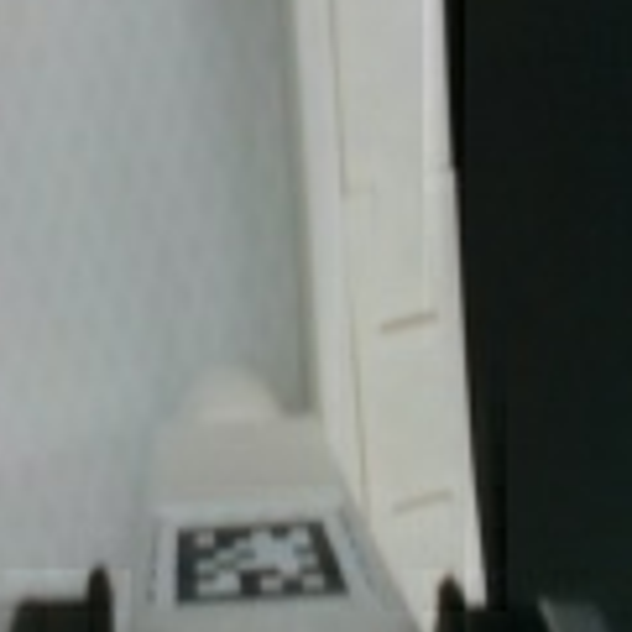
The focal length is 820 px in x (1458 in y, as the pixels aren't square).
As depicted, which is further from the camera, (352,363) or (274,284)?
(274,284)

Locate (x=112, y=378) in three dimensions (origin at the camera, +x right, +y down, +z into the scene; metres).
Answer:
(-0.045, 0.008, 0.181)

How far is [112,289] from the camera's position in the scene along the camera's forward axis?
0.587 ft

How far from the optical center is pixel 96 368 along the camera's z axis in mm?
180

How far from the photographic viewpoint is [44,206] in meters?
0.175

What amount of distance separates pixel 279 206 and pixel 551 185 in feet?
0.203

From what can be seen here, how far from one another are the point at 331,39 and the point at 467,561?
0.211 ft

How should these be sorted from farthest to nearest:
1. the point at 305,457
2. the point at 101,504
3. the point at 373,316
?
the point at 101,504 → the point at 373,316 → the point at 305,457

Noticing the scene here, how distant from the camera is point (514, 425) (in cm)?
19.7

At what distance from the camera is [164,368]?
182 mm

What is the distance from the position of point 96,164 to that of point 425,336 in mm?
73

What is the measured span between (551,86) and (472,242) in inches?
1.03

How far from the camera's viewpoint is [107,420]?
0.596 ft

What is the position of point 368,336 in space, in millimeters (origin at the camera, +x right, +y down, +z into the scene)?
(10, 2, 163)

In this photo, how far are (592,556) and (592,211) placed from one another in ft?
0.149

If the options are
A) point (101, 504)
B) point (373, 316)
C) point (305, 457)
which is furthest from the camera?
point (101, 504)

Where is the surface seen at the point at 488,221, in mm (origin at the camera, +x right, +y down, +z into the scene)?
(39, -12, 192)

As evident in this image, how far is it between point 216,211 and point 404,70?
0.153 ft

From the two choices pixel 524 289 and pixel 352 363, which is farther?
pixel 524 289

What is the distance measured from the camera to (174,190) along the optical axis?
0.587 feet

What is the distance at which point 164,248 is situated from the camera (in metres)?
0.180

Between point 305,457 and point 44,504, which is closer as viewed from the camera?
point 305,457

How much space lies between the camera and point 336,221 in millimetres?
159
